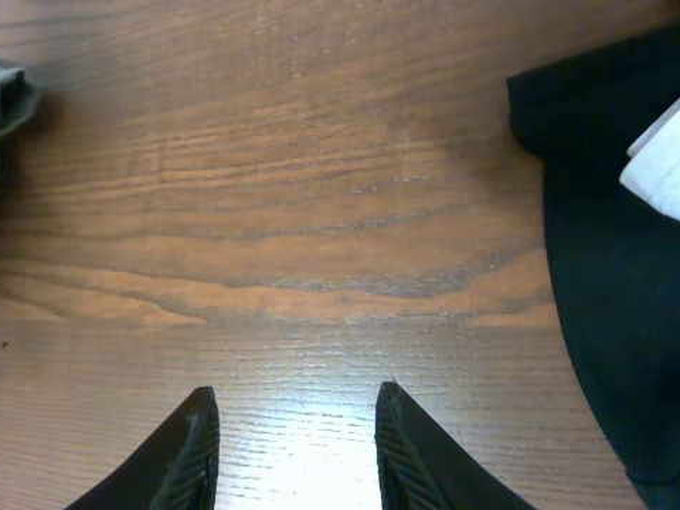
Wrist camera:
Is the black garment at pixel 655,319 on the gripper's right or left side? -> Right.
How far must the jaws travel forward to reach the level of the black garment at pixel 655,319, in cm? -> 8.3 cm.
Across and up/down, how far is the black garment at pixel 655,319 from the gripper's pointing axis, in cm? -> 14.3 cm right, then 2.8 cm down.
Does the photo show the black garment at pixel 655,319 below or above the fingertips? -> Above.
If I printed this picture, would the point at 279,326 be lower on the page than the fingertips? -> No.
